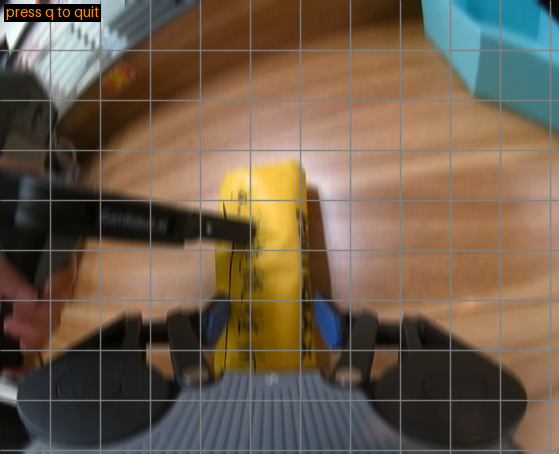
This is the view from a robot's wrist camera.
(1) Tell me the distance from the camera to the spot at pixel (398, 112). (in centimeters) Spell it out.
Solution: Twenty-three centimetres.
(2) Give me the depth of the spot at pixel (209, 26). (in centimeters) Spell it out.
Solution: Thirty-one centimetres.
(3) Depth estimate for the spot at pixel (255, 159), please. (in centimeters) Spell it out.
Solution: Twenty-eight centimetres.
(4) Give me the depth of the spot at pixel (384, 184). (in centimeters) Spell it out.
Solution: Twenty-one centimetres.
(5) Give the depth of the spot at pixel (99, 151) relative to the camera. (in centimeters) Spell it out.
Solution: Fifty-two centimetres.
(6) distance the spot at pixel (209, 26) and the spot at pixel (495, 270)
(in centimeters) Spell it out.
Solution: Forty-seven centimetres.
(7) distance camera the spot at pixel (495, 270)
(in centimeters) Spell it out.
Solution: Fifteen centimetres.
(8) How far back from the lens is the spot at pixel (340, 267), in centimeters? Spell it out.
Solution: Twenty-one centimetres.
